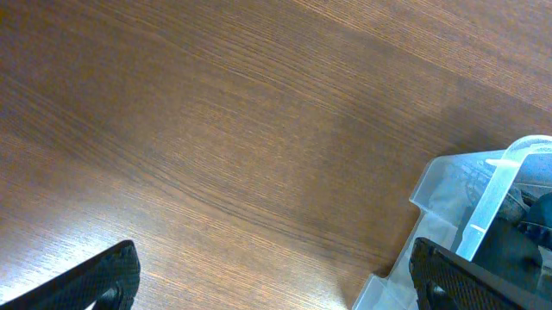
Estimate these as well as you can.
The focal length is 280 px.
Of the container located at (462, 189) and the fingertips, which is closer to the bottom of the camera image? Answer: the fingertips
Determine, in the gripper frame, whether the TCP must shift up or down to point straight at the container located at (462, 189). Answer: down
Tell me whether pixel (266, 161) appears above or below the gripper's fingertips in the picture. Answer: above
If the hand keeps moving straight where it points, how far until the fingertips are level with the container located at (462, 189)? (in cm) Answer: 16.8 cm
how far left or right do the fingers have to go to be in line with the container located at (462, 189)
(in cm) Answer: right by 18.9 cm
